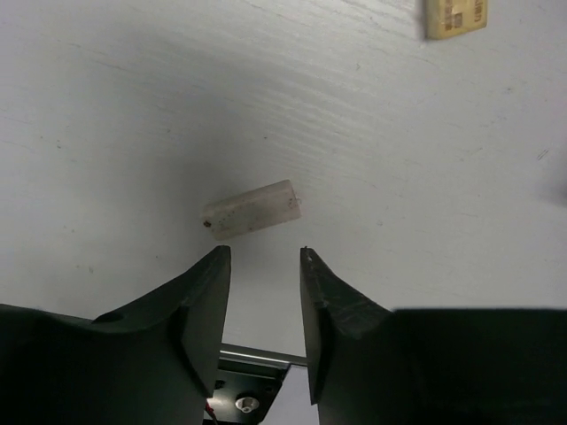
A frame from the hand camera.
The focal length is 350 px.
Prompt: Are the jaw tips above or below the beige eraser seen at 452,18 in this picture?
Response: below

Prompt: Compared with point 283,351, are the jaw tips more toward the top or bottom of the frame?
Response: top

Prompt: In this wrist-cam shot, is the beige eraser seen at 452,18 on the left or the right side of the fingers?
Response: right

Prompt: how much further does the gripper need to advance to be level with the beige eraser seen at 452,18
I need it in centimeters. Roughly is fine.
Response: 8

